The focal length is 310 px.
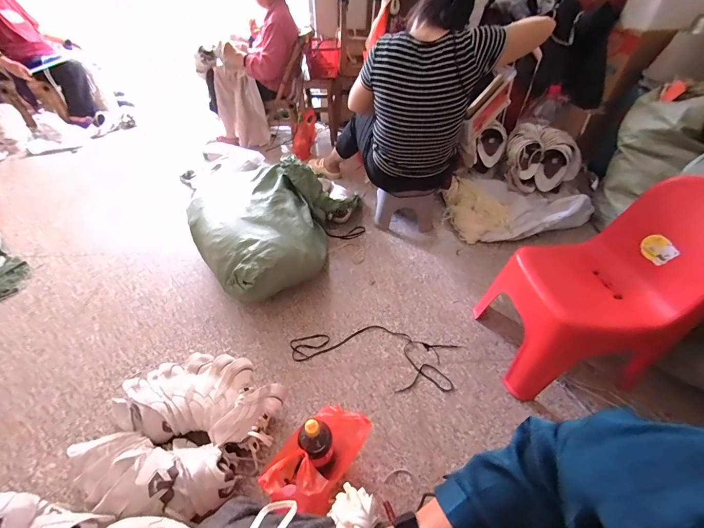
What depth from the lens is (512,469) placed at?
289 millimetres

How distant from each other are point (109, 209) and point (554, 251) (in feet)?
6.10

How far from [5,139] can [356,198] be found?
7.012 feet

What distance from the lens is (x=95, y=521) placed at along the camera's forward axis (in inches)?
22.55

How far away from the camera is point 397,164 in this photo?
1.22 meters

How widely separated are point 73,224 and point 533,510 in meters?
1.89

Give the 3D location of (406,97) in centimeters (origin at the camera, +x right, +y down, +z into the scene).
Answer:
(19.0, -57.9, 109.1)

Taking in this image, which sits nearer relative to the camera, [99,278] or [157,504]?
[157,504]

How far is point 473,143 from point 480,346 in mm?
1120

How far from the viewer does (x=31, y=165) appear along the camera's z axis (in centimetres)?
181.0

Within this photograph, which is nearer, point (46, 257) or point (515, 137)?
point (46, 257)

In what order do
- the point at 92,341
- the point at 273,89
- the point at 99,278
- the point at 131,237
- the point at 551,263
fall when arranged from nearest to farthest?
1. the point at 551,263
2. the point at 92,341
3. the point at 99,278
4. the point at 131,237
5. the point at 273,89

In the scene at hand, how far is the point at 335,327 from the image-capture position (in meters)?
1.11

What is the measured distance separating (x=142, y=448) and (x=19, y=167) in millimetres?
2024

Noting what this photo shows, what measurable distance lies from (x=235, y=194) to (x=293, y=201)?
0.732 ft

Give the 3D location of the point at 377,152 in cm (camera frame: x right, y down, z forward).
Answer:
(10.3, -44.0, 124.0)

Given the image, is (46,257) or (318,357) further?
(46,257)

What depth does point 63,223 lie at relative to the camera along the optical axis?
1.44 meters

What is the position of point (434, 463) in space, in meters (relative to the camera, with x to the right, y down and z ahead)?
(0.220, 0.529, 0.831)

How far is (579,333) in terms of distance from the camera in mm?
754

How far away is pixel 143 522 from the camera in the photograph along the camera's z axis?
367mm

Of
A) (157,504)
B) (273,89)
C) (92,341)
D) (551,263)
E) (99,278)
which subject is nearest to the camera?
(157,504)

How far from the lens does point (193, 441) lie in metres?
0.81
